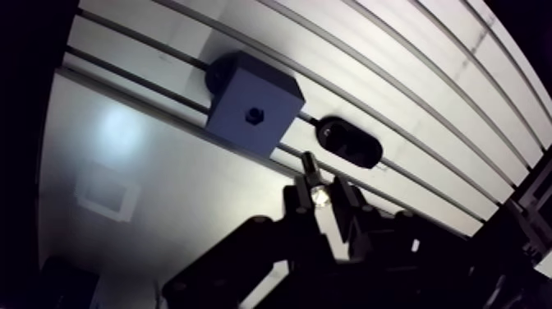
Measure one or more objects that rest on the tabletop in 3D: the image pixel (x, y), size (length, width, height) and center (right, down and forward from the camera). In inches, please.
- blue block with hole: [254, 103]; [3.7, 3.2, 2.7]; [-1.3, -2.4, 13.1] in
- black oval plastic part: [336, 135]; [3.8, 1.7, 1.1]; [3.8, -0.6, 15.7] in

